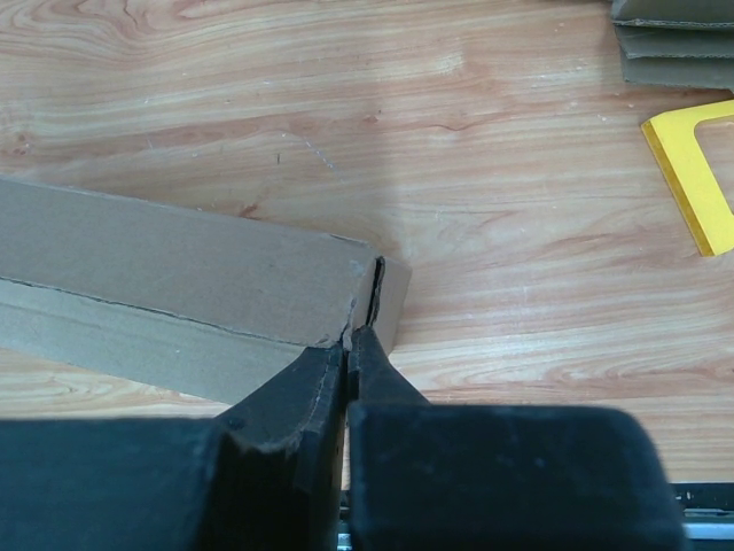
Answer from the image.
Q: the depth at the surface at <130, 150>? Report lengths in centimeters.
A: approximately 37.1 centimeters
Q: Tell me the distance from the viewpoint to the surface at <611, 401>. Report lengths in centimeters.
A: approximately 32.6 centimeters
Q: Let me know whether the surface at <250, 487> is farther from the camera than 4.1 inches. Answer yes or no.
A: no
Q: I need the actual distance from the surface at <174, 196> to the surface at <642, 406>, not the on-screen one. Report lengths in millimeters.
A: approximately 360 millimeters
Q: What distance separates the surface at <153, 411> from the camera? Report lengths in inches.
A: approximately 14.6 inches
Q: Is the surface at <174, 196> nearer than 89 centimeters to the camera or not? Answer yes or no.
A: yes
